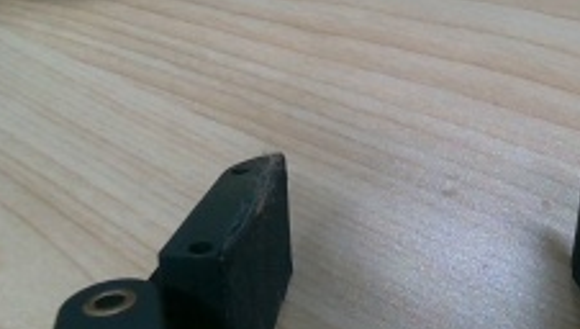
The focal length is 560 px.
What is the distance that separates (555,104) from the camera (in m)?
0.12

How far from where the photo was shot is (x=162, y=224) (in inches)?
4.60

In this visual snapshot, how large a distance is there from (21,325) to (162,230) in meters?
0.03

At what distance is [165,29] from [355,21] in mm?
47

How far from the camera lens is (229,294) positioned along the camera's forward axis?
0.07 m

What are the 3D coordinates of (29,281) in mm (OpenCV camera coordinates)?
(-49, 22, 115)

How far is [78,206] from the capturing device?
122 millimetres

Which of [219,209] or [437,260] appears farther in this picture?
[437,260]

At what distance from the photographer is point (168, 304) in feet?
0.23

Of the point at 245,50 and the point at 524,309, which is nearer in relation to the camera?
the point at 524,309

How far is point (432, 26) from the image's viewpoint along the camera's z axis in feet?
0.44

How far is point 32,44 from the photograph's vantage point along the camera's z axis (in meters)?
0.15

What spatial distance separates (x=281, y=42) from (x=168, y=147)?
37 millimetres

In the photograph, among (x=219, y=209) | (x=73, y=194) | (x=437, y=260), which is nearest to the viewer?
(x=219, y=209)

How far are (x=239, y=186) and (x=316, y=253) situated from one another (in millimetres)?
30

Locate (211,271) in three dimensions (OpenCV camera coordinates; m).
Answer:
(-0.009, 0.013, 0.068)

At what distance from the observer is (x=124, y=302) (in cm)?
6.9

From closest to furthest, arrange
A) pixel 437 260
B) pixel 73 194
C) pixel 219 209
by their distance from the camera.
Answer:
pixel 219 209 → pixel 437 260 → pixel 73 194

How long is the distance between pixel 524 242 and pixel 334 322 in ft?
0.13

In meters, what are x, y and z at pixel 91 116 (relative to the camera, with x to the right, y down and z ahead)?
(-0.043, -0.011, 0.134)

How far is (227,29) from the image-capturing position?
0.14m

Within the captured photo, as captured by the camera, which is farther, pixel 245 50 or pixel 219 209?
pixel 245 50

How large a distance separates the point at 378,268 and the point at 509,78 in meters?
0.06
